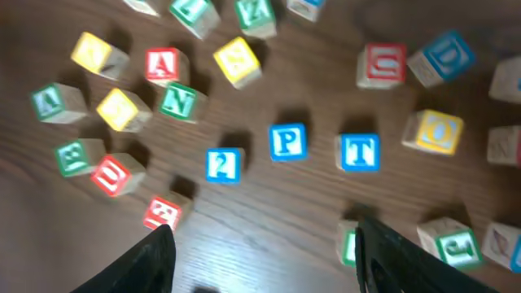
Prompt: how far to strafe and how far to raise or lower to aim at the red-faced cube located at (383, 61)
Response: Move the gripper 10.2cm right and 4.4cm up.

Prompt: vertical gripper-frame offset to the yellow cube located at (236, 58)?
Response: Go 4.5cm up.

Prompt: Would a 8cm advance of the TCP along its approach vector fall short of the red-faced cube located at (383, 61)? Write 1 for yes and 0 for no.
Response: 1

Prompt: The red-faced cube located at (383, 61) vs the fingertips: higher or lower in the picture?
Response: In the picture, the red-faced cube located at (383, 61) appears higher than the fingertips.

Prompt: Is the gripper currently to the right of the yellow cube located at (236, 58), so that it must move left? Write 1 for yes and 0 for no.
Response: 1

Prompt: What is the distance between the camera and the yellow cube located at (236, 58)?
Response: 23.1cm, roughly.

